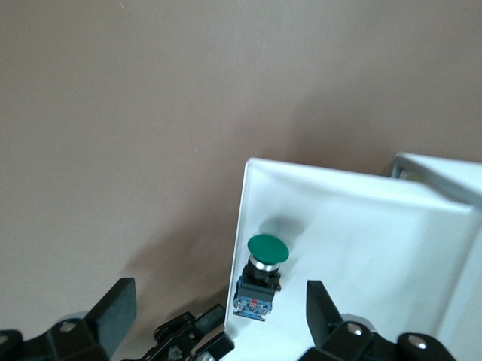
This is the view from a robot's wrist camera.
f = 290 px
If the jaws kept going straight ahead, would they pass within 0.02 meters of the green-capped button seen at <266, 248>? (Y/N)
N
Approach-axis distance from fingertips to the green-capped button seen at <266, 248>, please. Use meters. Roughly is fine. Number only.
0.11
